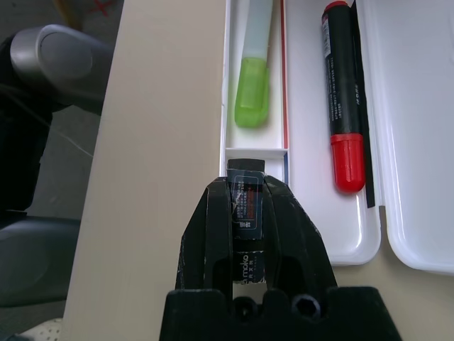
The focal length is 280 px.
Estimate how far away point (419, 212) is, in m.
0.135
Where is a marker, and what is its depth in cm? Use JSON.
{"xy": [347, 148], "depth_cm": 15.7}
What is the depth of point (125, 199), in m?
0.167
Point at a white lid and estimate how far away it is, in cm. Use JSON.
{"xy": [407, 35], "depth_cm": 15.5}
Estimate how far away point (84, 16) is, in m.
1.080
